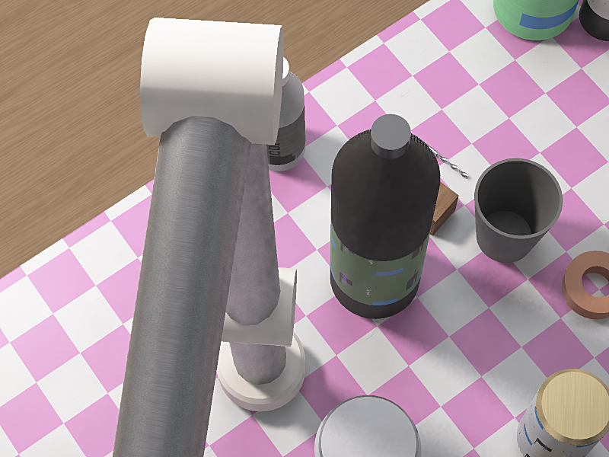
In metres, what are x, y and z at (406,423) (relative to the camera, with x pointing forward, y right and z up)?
(1.032, 0.084, -0.159)

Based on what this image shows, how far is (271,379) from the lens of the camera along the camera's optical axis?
1151 mm

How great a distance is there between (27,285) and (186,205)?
622 mm

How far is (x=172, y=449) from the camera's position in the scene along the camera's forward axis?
25.85 inches

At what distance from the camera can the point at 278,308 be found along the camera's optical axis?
39.02 inches

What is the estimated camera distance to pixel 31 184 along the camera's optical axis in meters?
2.11

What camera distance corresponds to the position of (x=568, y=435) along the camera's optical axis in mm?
1046

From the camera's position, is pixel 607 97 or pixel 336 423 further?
pixel 607 97

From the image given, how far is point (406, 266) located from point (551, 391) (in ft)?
0.53

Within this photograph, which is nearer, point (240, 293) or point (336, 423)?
point (240, 293)

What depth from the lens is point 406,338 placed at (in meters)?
1.21

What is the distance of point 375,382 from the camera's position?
1.19 m

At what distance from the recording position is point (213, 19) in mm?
2229

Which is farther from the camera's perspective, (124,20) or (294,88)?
(124,20)

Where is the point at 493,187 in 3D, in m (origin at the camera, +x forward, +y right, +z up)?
(1.207, 0.181, 0.039)

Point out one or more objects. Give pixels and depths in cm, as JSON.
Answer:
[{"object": "bottle", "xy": [381, 217], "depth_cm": 99.6}]

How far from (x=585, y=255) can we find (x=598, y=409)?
207 mm

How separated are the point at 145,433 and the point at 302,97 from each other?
22.80 inches
